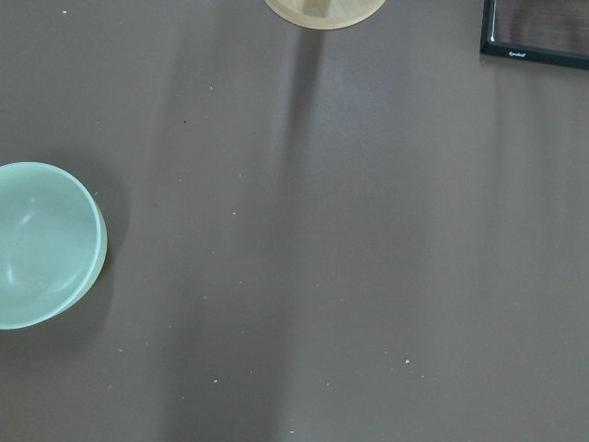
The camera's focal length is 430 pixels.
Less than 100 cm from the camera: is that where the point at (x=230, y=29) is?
yes

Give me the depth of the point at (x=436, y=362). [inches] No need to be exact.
The camera is 15 in from the point at (x=436, y=362).

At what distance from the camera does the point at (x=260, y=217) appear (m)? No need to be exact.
Estimated at 0.40 m.

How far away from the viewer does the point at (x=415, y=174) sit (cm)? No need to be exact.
Depth: 40 cm.

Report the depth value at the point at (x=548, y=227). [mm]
It's 393 mm away.

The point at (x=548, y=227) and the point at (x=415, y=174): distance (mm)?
That's roughly 130 mm.

